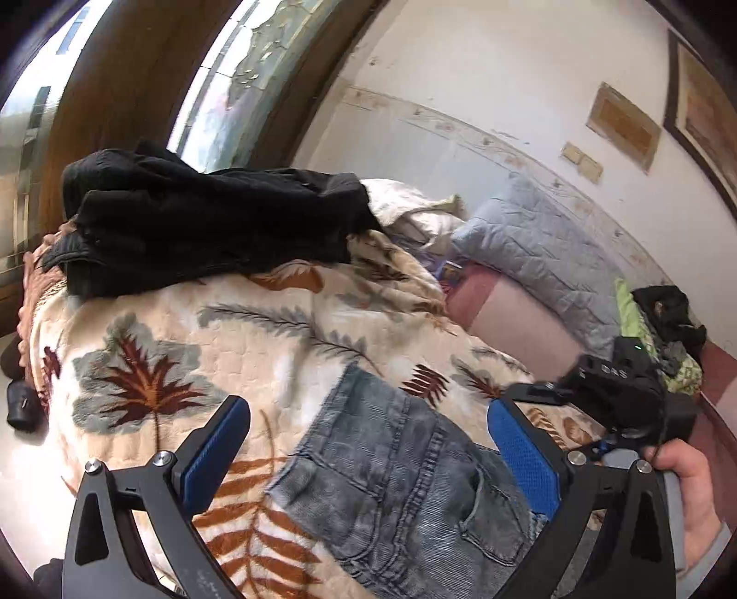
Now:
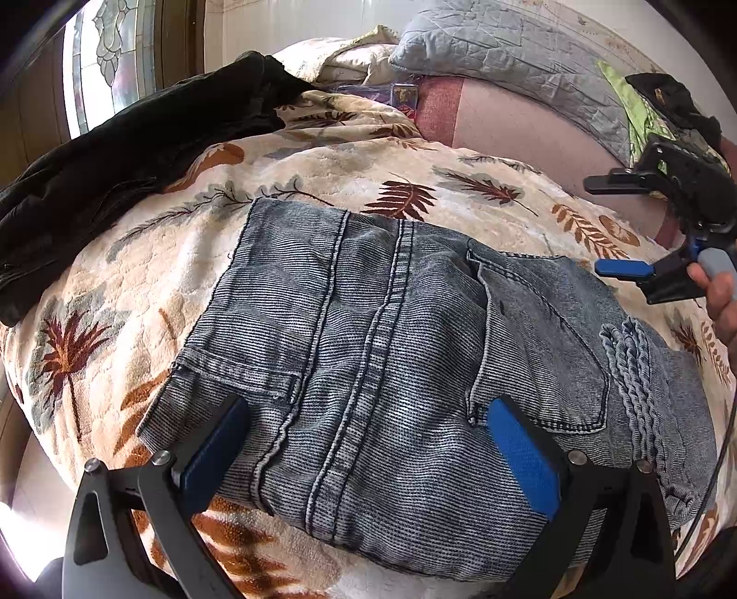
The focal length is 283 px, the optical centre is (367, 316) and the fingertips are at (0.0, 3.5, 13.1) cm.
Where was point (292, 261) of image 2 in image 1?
[374, 421]
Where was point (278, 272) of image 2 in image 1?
[366, 425]
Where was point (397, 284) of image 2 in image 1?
[431, 457]
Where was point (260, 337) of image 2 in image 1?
[355, 463]
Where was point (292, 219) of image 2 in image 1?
[375, 390]
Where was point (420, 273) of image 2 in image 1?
[445, 457]
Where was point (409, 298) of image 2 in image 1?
[437, 471]
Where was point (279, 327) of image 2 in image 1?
[367, 461]
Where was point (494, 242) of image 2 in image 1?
[478, 437]
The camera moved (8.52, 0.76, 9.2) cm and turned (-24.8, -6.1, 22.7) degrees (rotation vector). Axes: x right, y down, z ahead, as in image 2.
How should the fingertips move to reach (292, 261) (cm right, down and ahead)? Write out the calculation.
Same point in image 1: (374, 421)
Lens distortion: small
With the camera's turn undone = (374, 421) rotated by (24.8, 6.1, -22.7) degrees = (418, 281)
Shift in x = 418 - 292 = 126 px
Pixels from centre = 418 - 367 = 51 px
Depth = (focal length × move right - pixels from centre × move ahead) / shift = (283 × 8.52 - 51 × 9.2) / 126 = (2411.16 - 469.2) / 126 = 1941.96 / 126 = 15.4 cm
Right of the camera ≈ -4.2 cm
Down from the camera ≈ -3.1 cm
Offset = (right, down, depth) - fingertips = (-4.2, -3.1, 15.4) - (0.0, 3.5, 13.1) = (-4.2, -6.6, 2.3) cm
Between the fingers? no
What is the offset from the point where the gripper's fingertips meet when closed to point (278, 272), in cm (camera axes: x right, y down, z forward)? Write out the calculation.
Same point in image 1: (366, 425)
Lens distortion: small
With the camera's turn undone = (366, 425) rotated by (24.8, 6.1, -22.7) degrees = (412, 288)
Shift in x = 412 - 278 = 134 px
Pixels from centre = 412 - 367 = 45 px
Depth = (focal length × move right - pixels from centre × move ahead) / shift = (283 × 8.52 - 45 × 9.2) / 134 = (2411.16 - 414) / 134 = 1997.16 / 134 = 14.9 cm
Right of the camera ≈ -4.9 cm
Down from the camera ≈ -2.4 cm
Offset = (right, down, depth) - fingertips = (-4.9, -2.4, 14.9) - (0.0, 3.5, 13.1) = (-4.9, -5.9, 1.8) cm
Between the fingers? no
